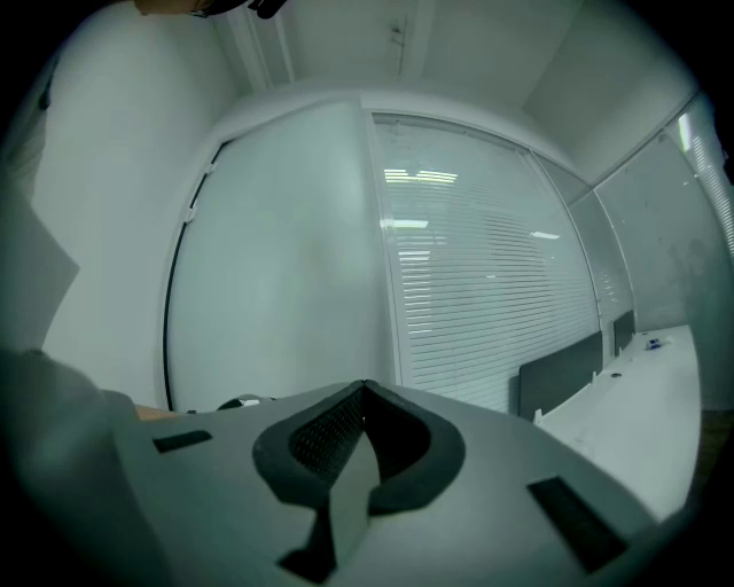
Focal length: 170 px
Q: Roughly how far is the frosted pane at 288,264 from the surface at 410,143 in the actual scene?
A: approximately 80.6 centimeters
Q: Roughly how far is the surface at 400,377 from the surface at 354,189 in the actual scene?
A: approximately 67.2 centimeters
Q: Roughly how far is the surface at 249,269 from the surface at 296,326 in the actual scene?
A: approximately 26.5 centimeters
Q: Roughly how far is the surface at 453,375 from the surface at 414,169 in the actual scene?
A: approximately 81.0 centimeters
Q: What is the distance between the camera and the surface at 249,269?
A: approximately 52.7 centimeters
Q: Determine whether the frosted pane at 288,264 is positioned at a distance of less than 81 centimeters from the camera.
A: yes
